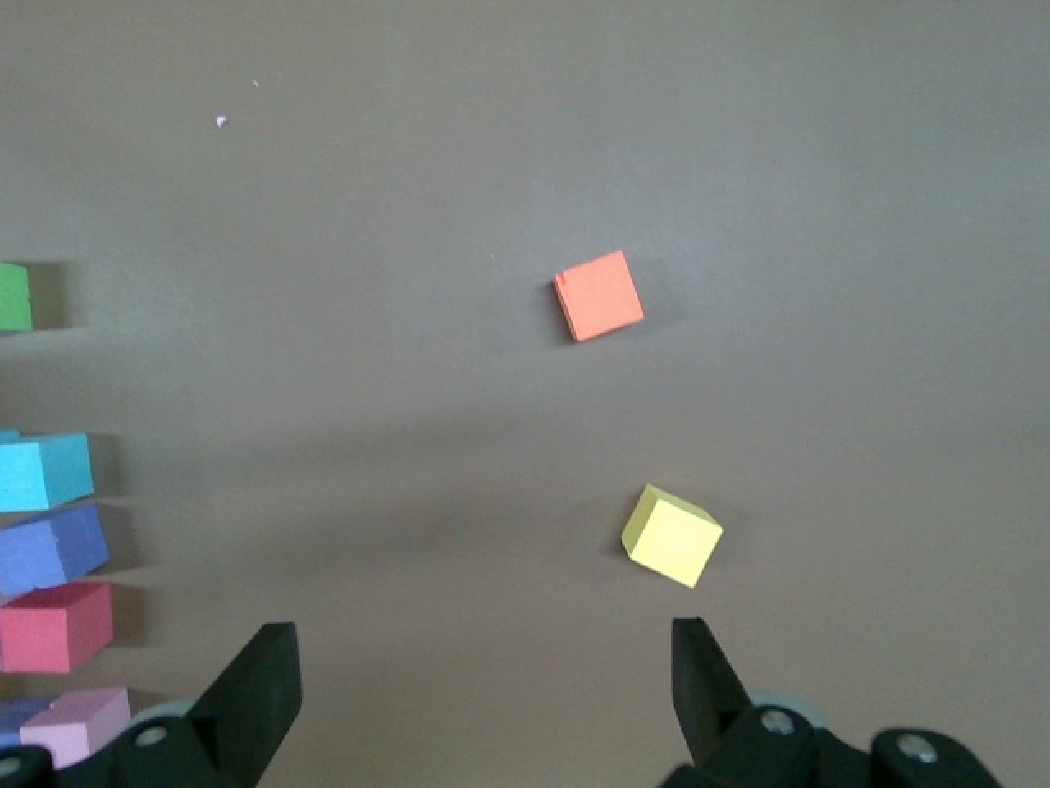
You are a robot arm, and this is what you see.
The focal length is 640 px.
(1) With the gripper fingers opening to 3cm, is the orange cube located at (596,291) too wide to fit between them? Write 1 for yes and 0 for no.
Solution: 1
(2) Please state how far the light blue cube located at (45,468) has to travel left/right, up/down and forward/back, in directions relative to the camera, to get to the yellow cube located at (668,534). Answer in cm. Round it. Positive means right and up and forward.
Solution: [+54, -6, +1]
(3) If the green cube located at (17,319) is your reference, is the light blue cube located at (45,468) up or down in this image?
Solution: down
(4) in the photo, does the light blue cube located at (45,468) have to go down or up to get to the orange cube located at (596,291)?
Solution: up
(5) Which way must the green cube located at (17,319) move to reach the yellow cube located at (668,534), left or right?
Solution: right
(6) relative to the orange cube located at (596,291), is the green cube located at (17,319) left or right in the picture?
Solution: left
(7) Is the yellow cube located at (668,534) under 4cm wide? Write 1 for yes and 0 for no.
Solution: 0
